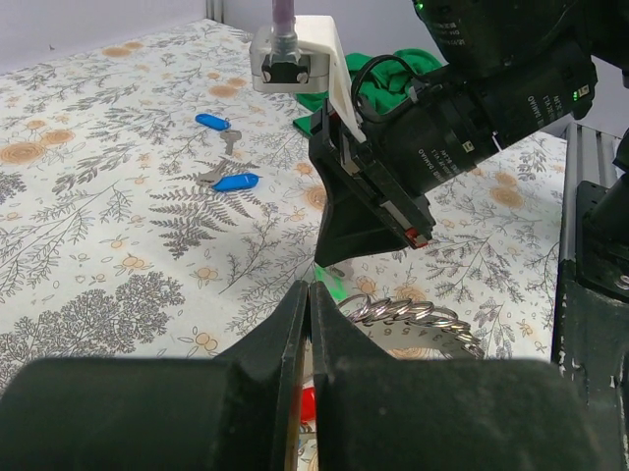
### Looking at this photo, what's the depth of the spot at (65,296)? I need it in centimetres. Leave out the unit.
27.4

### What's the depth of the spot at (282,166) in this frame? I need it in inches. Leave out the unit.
17.0

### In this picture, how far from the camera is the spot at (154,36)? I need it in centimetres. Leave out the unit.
66.2

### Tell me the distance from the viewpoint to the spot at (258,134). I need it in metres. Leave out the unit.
0.471

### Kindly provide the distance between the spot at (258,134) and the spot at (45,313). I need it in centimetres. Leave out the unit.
30.0

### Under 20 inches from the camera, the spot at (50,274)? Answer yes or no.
Yes

